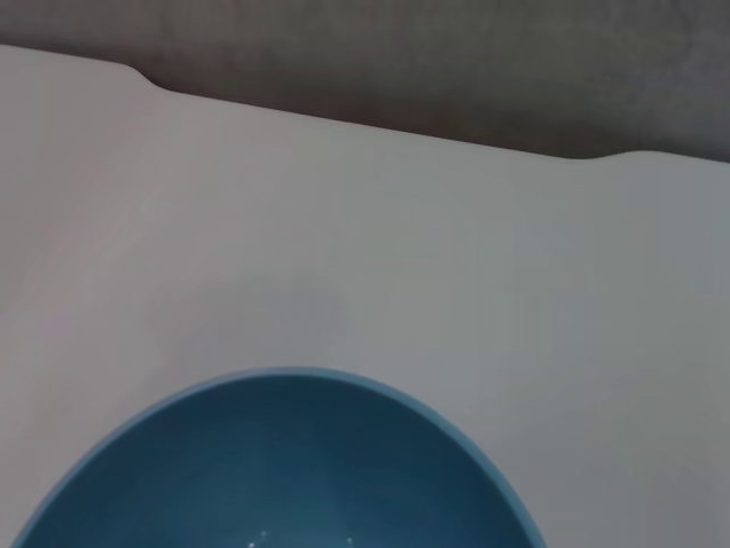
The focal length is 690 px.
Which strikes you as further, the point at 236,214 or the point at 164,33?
the point at 164,33

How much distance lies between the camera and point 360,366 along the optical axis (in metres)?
0.36

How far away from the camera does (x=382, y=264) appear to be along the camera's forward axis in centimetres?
41.0

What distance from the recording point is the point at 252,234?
431mm

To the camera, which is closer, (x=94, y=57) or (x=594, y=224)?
(x=594, y=224)

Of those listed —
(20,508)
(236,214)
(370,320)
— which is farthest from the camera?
(236,214)

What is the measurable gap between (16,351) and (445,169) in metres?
0.28

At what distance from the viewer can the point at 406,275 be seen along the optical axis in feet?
1.32

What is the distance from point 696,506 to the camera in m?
0.30

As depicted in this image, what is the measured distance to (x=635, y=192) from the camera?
450 millimetres

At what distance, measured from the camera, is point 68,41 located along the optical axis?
582 mm

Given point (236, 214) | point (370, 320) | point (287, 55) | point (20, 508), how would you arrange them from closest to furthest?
point (20, 508) → point (370, 320) → point (236, 214) → point (287, 55)

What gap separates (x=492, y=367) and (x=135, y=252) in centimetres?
22.2

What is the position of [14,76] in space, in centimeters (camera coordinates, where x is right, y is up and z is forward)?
(-27.8, 15.7, 55.9)

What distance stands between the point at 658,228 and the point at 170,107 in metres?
0.35

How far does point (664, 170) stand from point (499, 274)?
15.3cm

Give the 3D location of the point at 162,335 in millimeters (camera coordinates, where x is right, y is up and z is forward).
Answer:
(-109, -33, 377)

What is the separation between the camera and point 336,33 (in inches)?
19.52

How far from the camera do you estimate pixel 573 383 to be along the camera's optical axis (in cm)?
34.9

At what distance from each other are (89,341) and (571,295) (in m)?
0.26

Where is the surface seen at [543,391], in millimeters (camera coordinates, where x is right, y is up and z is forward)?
(89, -59, 346)

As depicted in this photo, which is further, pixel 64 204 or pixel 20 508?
pixel 64 204

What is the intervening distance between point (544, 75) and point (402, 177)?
0.389ft
